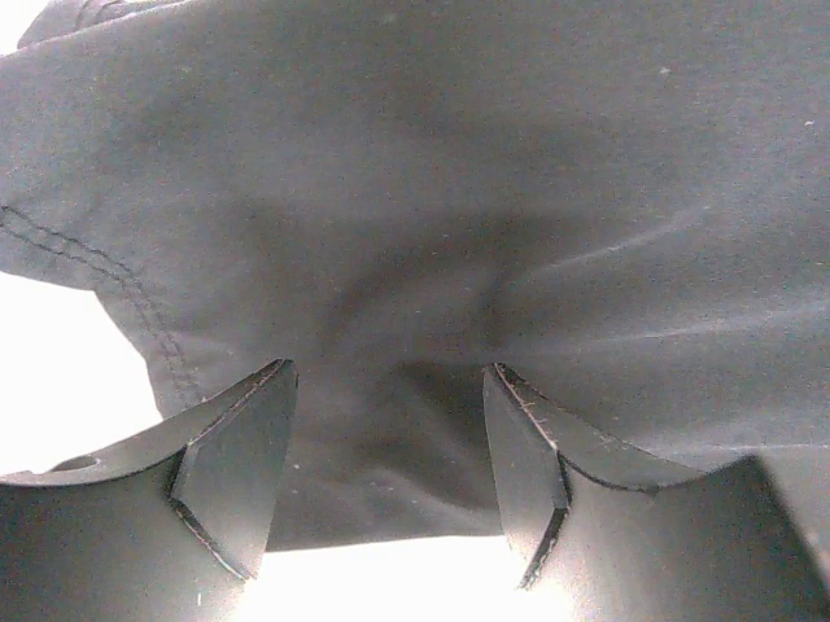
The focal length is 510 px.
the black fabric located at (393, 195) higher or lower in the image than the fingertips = Higher.
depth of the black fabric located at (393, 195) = 12 cm.
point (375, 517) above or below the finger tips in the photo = Below.
